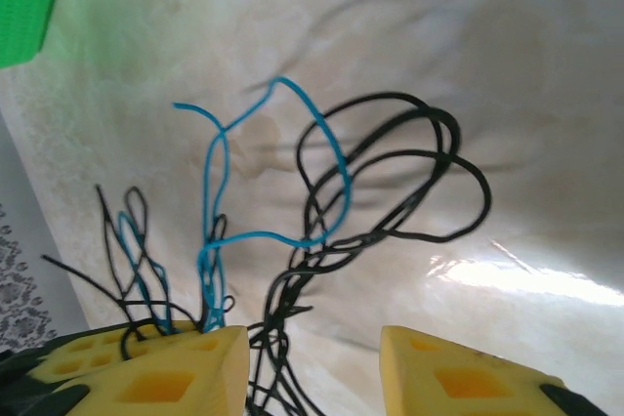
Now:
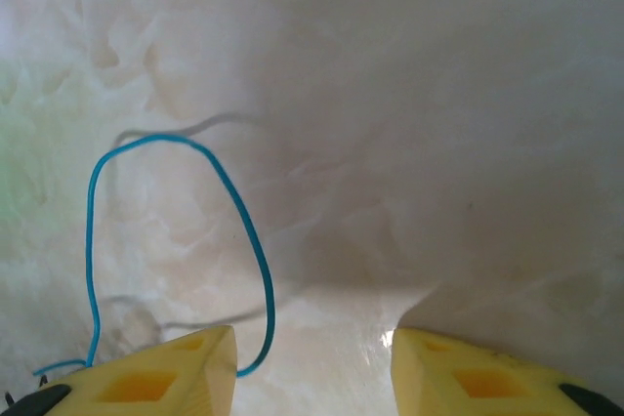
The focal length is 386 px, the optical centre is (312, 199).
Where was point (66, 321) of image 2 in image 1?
[181, 137]
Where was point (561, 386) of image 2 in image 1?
on the gripper
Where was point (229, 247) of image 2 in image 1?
[376, 34]
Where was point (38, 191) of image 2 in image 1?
out of view
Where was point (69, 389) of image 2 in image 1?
on the gripper
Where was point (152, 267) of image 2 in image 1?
[283, 67]
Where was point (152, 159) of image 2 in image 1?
out of view
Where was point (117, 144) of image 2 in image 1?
out of view
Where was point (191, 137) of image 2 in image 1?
out of view
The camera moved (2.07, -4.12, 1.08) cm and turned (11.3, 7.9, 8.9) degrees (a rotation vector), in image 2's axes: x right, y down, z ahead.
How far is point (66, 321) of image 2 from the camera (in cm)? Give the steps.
In image 1: (181, 137)
Lens distortion: small
Corrected for the turn = (181, 137) rotated by (-11.3, -7.9, -8.9) degrees = (117, 238)
Disparity in y = 238 - 321 = -83 px
Pixels from centre = 238 - 199 = 39 px
Depth = (focal length * move down - pixels from centre * move ahead) / disparity = (386 * (-4.12) - 39 * 1.08) / (-83) = (-1590.32 - 42.12) / (-83) = -1632.44 / (-83) = 19.7 cm
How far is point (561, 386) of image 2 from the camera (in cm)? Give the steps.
In image 1: it moves with the camera, so can't triangulate
Depth ≈ 6.4 cm
